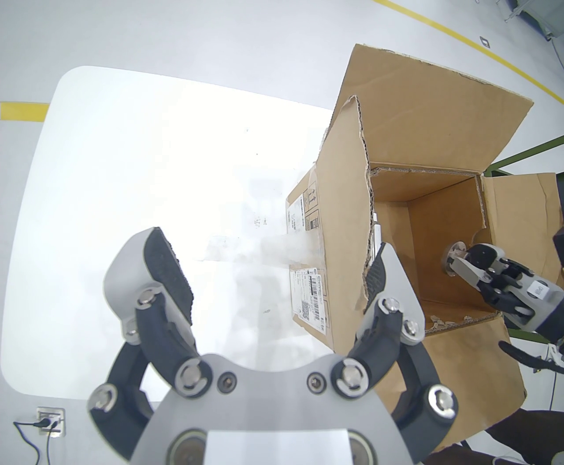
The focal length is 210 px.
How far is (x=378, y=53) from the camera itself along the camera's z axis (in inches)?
7.15

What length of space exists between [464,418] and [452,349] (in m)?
0.080

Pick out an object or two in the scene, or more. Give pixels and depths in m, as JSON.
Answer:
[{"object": "box", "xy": [396, 185], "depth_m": 0.368}]

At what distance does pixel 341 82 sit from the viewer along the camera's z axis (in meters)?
1.266

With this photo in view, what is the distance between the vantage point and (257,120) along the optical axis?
0.430 meters

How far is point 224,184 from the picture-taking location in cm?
39.8

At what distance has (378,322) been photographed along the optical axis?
0.252 feet

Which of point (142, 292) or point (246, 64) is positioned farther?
point (246, 64)

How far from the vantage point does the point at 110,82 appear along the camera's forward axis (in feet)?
1.230

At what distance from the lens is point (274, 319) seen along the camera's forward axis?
38.6cm

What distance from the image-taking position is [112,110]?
36.9 cm

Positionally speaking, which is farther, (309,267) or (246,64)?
(246,64)

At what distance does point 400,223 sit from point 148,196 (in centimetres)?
52.3

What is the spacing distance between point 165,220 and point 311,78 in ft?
4.288

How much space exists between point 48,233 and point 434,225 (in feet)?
2.330

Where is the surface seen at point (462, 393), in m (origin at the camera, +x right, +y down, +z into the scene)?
(0.233, 0.198, 0.236)

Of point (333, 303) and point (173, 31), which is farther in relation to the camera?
point (173, 31)

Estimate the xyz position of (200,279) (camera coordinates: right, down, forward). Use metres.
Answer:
(-0.129, 0.078, 0.365)
